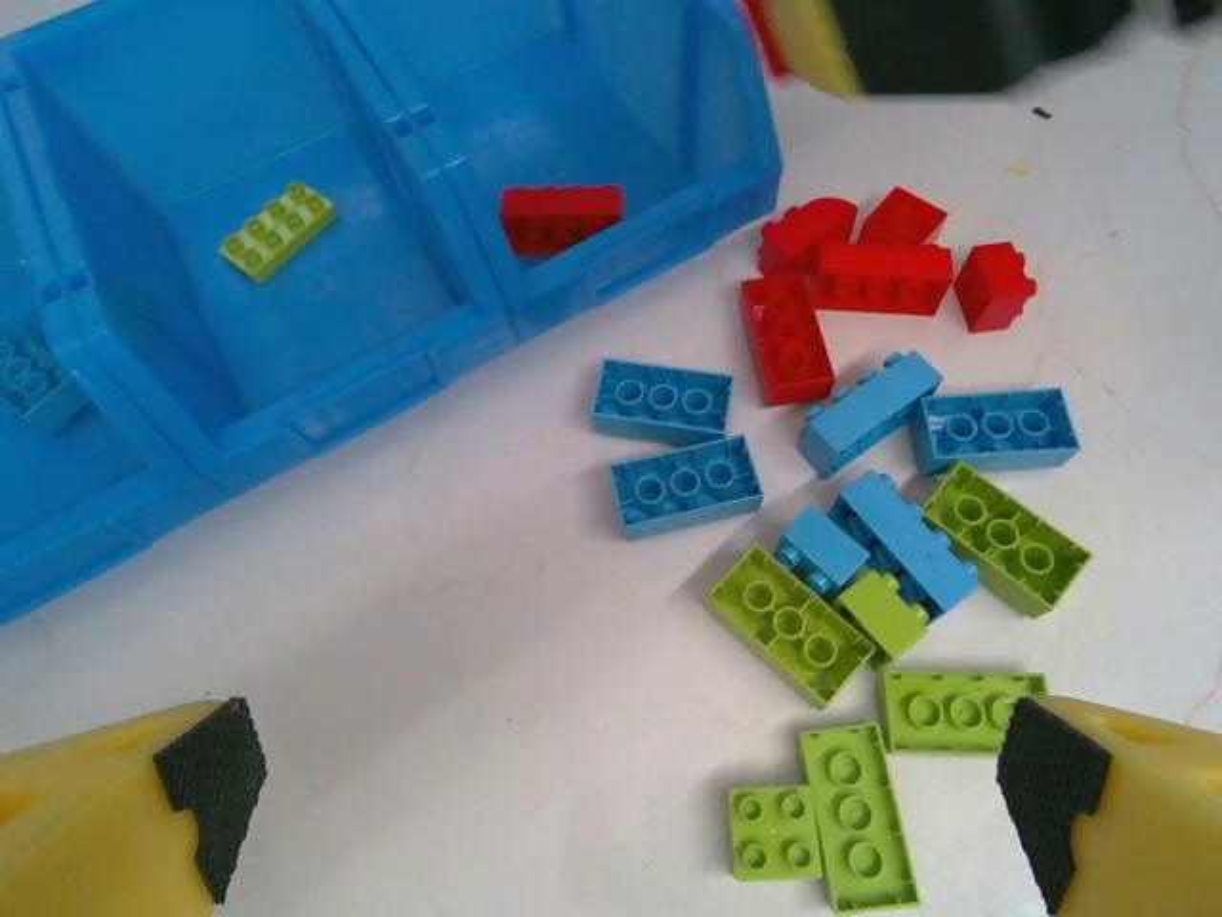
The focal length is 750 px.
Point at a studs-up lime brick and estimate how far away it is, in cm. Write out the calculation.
Position in the image: (294, 218)
Opposite edges: (238, 266), (322, 195)
Span in pixels = sqrt((322 - 238)^2 + (266 - 195)^2) = 110 px
True span ≈ 6.3 cm
Distance = focal length * true span / span in pixels = 750 * 6.3 / 110 = 43.0 cm
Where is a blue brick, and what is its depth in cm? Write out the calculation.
Position in the image: (863, 415)
Opposite edges: (804, 453), (929, 365)
Span in pixels = sqrt((929 - 804)^2 + (453 - 365)^2) = 153 px
True span ≈ 6.9 cm
Distance = focal length * true span / span in pixels = 750 * 6.9 / 153 = 33.8 cm
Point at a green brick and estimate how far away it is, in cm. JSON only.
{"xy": [1028, 562], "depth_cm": 31.9}
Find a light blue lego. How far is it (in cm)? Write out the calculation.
Position in the image: (673, 405)
Opposite edges: (596, 395), (728, 414)
Span in pixels = sqrt((728 - 596)^2 + (414 - 395)^2) = 133 px
True span ≈ 6.4 cm
Distance = focal length * true span / span in pixels = 750 * 6.4 / 133 = 36.1 cm
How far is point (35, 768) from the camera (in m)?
0.073
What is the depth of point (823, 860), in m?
0.281
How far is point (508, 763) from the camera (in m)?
0.314
